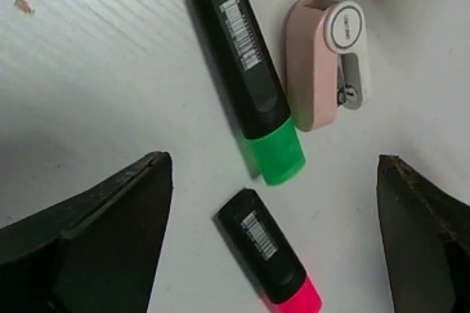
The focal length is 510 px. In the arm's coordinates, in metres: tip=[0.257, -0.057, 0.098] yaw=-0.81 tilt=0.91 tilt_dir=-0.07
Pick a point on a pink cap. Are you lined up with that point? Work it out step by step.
Pink cap: pixel (299, 305)
Going straight down, the gripper lands at: (135, 99)
Offset right in the picture ≈ 0.080 m
Offset up in the picture ≈ -0.141 m
Picture right, in the arm's axes = (cos(yaw), sin(yaw)) = (cos(-0.81), sin(-0.81)) = (0.689, -0.724)
Picture up, in the arm's axes = (-sin(yaw), cos(yaw)) = (0.724, 0.689)
Move = offset right × picture right + offset up × picture up = 0.080 × (0.689, -0.724) + (-0.141) × (0.724, 0.689) = (-0.047, -0.155) m
Target = tip + move = (0.257, -0.057) + (-0.047, -0.155) = (0.210, -0.212) m
Distance to move = √((-0.047)² + (-0.155)²) = 0.162 m
Lined up (within 0.02 m)? 0.162 ≥ 0.02, so no
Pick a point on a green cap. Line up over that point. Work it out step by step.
Green cap: pixel (277, 155)
Going straight down, the gripper lands at: (135, 99)
Offset right in the picture ≈ 0.063 m
Offset up in the picture ≈ -0.039 m
Picture right, in the arm's axes = (cos(yaw), sin(yaw)) = (cos(-0.81), sin(-0.81)) = (0.689, -0.724)
Picture up, in the arm's axes = (-sin(yaw), cos(yaw)) = (0.724, 0.689)
Move = offset right × picture right + offset up × picture up = 0.063 × (0.689, -0.724) + (-0.039) × (0.724, 0.689) = (0.015, -0.072) m
Target = tip + move = (0.257, -0.057) + (0.015, -0.072) = (0.272, -0.129) m
Distance to move = √(0.015² + (-0.072)²) = 0.074 m
Lined up to begin with (within 0.02 m)? 0.074 ≥ 0.02, so no
